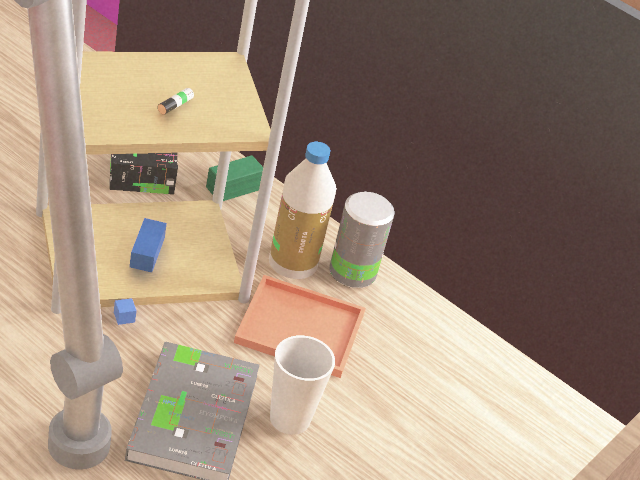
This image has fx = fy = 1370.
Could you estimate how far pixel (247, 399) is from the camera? Roughly 1.64 metres.
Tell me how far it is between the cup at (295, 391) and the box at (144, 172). They're about 0.47 metres apart.
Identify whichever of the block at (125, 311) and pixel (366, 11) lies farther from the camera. Pixel (366, 11) is more distant.
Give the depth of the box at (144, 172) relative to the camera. It's roughly 1.90 metres from the lens.
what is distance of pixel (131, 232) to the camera Close to 1.83 metres.
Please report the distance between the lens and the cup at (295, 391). 1.58 metres or so.
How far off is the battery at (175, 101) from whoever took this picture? Somewhere near 1.63 metres.
